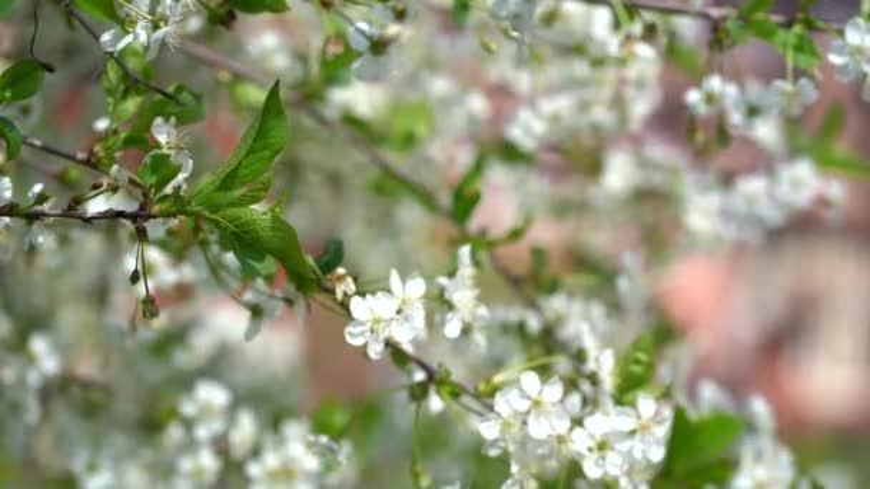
The small green leaflet at (x=249, y=155): more than 48in from the lens or not? Answer yes or no. No.
When you look at this photo, can you tell me which of the two, the thin twig at (x=357, y=145) or the white blossom cluster at (x=756, y=200), is positioned farther away from the camera that took it? The white blossom cluster.
What depth does the camera see the surface at (x=809, y=72) at? 31.2in.
How far from the camera would you say the surface at (x=258, y=50) is? 41.6in.
Tell me the distance from the camera to the surface at (x=371, y=213). 47.6in.
distance camera the surface at (x=817, y=173) 44.1in.
Now find how far the small green leaflet at (x=249, y=155) is from the thin twig at (x=357, y=145). 11.8in.
